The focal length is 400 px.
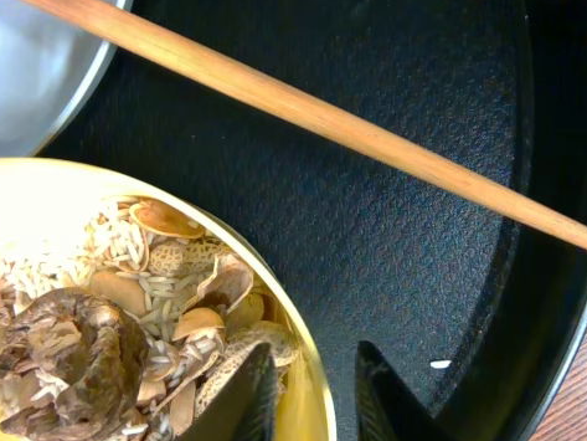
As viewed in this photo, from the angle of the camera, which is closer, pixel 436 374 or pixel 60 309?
pixel 60 309

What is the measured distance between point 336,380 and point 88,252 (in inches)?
3.44

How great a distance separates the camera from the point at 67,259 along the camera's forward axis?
121 millimetres

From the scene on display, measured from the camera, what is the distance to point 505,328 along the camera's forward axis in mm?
123

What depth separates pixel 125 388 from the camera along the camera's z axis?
0.323ft

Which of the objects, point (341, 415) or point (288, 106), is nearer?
point (288, 106)

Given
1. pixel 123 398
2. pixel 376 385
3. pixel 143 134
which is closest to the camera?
pixel 376 385

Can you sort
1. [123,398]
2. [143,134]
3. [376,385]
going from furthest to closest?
[143,134], [123,398], [376,385]

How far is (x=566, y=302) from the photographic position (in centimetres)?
10.8

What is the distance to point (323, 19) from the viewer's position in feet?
0.380

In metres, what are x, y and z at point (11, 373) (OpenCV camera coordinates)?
(-0.070, 0.038, 0.104)

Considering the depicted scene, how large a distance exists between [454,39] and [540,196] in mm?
53

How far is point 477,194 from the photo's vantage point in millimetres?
81

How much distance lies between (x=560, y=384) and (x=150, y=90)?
0.480 ft

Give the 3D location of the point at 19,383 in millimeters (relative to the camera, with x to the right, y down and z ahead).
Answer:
(-67, 40, 102)

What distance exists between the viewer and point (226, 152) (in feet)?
0.407

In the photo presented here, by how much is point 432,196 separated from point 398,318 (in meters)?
0.041

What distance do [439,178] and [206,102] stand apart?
0.242ft

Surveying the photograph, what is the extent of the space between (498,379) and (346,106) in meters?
0.097

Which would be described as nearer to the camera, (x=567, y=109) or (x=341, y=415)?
(x=567, y=109)

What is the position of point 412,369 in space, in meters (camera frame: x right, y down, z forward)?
(0.040, 0.050, 0.132)

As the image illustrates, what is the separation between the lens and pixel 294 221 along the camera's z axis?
12.6 centimetres

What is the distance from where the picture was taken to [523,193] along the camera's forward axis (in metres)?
0.119
